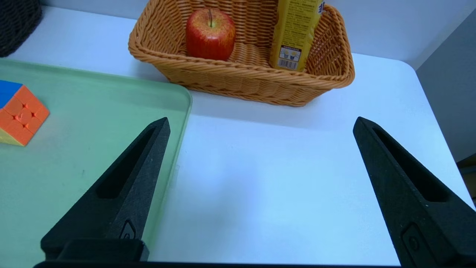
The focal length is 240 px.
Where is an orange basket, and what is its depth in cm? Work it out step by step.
Pixel: (242, 77)
Endpoints: (130, 37), (352, 60)
Size in pixels = √((352 - 130)² + (60 - 37)²) = 223 px
True size ≈ 29.3 cm
Depth = focal length × true size / size in pixels = 240 × 29.3 / 223 = 31.5 cm
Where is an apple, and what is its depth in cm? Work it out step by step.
Pixel: (210, 32)
Endpoints: (186, 31), (235, 36)
Size in pixels = √((235 - 186)² + (36 - 31)²) = 49 px
True size ≈ 7.0 cm
Depth = focal length × true size / size in pixels = 240 × 7.0 / 49 = 34.3 cm
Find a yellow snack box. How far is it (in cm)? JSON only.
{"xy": [299, 12], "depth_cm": 31.7}
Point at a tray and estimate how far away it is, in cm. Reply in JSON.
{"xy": [103, 106], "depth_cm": 34.5}
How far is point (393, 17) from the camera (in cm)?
41.8
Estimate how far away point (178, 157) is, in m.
0.316
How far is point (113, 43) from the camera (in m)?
0.423
